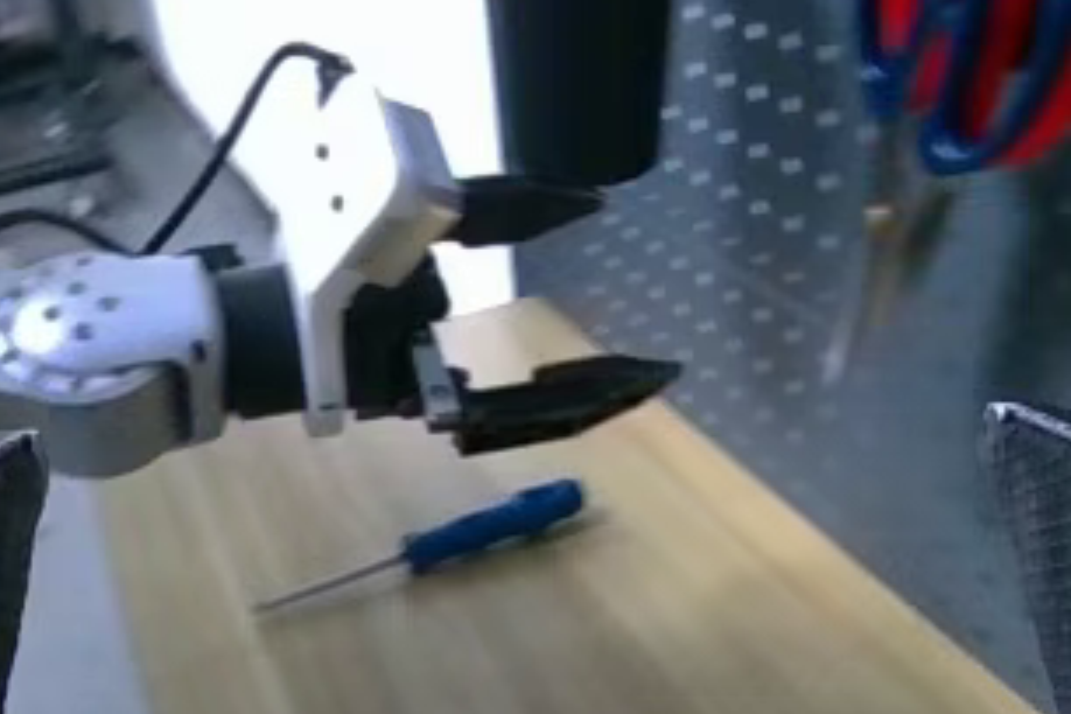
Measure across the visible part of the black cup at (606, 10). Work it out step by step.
Actual size: about 6.7 cm
Endpoints: (491, 10), (670, 10)
Size in the image = 670 - 491 = 179 px
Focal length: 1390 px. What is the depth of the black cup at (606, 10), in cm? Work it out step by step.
Depth = focal length * actual size / size in the image = 1390 * 6.7 / 179 = 52.0 cm
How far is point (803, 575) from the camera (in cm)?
55.5
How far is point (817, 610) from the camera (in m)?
0.535
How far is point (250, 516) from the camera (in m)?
0.659
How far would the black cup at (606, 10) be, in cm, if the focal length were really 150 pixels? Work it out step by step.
Depth = focal length * actual size / size in the image = 150 * 6.7 / 179 = 5.6 cm
